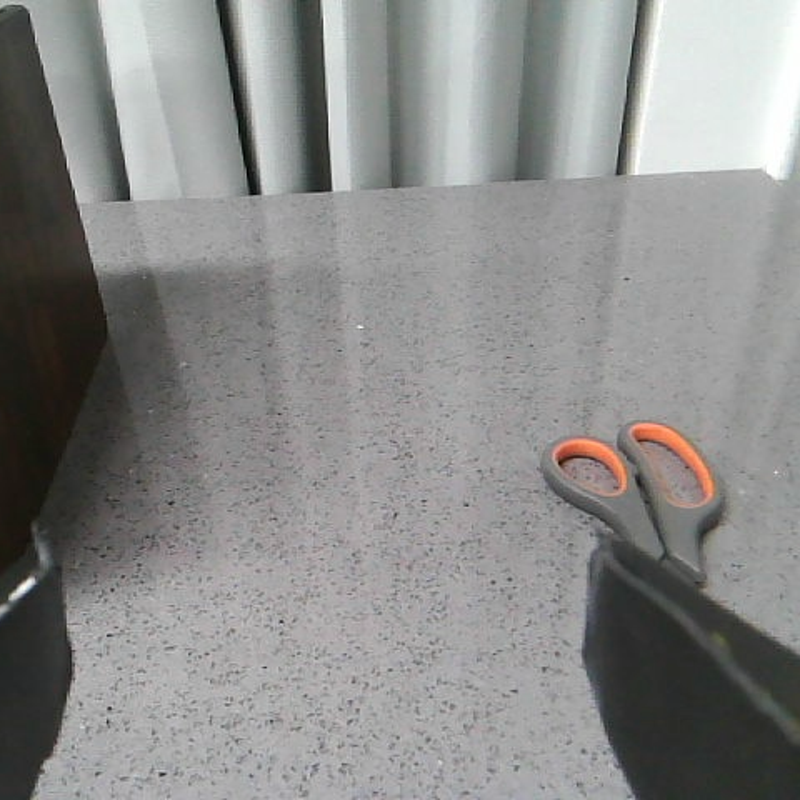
the scissors width (real) - 8 cm
